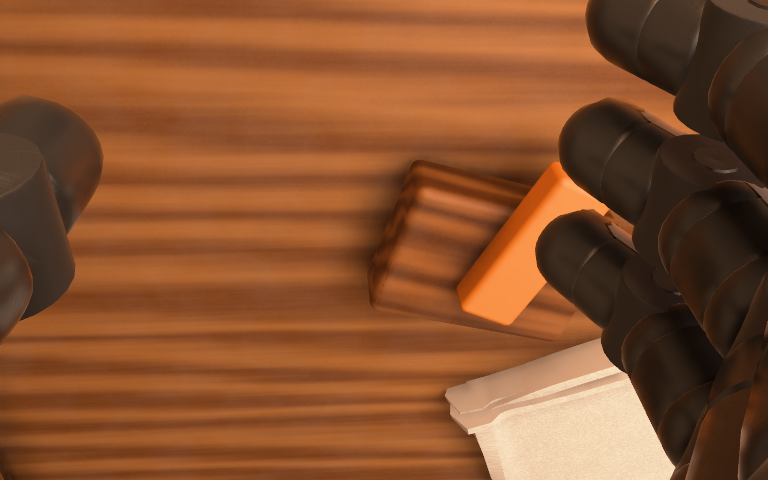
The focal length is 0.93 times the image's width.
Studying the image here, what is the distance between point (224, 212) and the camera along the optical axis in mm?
588

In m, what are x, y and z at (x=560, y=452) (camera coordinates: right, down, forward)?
(0.194, 0.233, 0.786)

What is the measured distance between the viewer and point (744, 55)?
11.1 centimetres

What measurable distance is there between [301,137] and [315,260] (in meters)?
0.124

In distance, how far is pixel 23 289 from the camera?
0.391 feet

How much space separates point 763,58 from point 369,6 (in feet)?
1.353

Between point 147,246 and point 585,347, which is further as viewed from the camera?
point 585,347

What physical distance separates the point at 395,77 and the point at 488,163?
0.109 metres

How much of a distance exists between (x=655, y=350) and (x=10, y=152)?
0.127 meters

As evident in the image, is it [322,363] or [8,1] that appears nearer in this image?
[8,1]

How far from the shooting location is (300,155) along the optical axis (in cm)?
56.1

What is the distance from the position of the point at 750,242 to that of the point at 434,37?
41.9 centimetres

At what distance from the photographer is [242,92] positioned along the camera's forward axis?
0.524 m

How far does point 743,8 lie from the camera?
0.116m

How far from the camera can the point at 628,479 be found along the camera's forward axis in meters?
0.830

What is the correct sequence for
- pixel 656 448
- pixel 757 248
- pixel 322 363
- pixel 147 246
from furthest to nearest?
pixel 656 448, pixel 322 363, pixel 147 246, pixel 757 248

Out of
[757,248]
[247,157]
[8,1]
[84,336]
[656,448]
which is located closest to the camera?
[757,248]

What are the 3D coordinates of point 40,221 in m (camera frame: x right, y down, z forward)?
(-0.060, -0.003, 0.125)

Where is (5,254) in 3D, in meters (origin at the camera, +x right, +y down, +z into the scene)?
(-0.061, 0.002, 0.115)

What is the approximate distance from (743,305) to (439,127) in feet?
1.488

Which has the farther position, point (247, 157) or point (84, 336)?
point (84, 336)

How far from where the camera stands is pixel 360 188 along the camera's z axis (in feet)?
1.918

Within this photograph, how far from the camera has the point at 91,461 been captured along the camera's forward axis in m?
0.774
